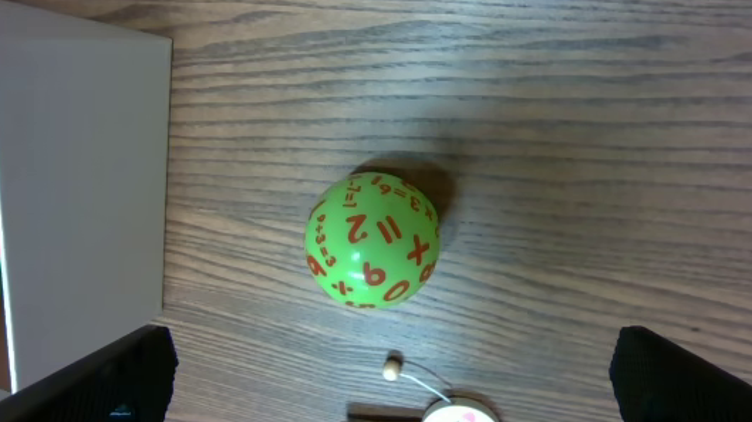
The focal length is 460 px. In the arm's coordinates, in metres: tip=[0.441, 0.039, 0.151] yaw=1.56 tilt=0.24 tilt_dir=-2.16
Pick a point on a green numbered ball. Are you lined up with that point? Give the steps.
Green numbered ball: pixel (373, 247)
Where the gripper would land: (448, 164)
Gap right in the image ≈ -0.026 m
Gap up in the image ≈ -0.022 m
Image right, in the arm's axes = (cos(yaw), sin(yaw)) = (cos(1.56), sin(1.56)) = (0.011, 1.000)
Image up, in the arm's axes = (-sin(yaw), cos(yaw)) = (-1.000, 0.011)
Move = gap right * image right + gap up * image up = -0.026 * (0.011, 1.000) + (-0.022) * (-1.000, 0.011) = (0.022, -0.026) m
Goal = tip + move = (0.441, 0.039) + (0.022, -0.026) = (0.463, 0.013) m
Distance to move = sqrt(0.022^2 + (-0.026)^2) = 0.034 m
Lined up (within 0.02 m)? 0.034 >= 0.02, so no
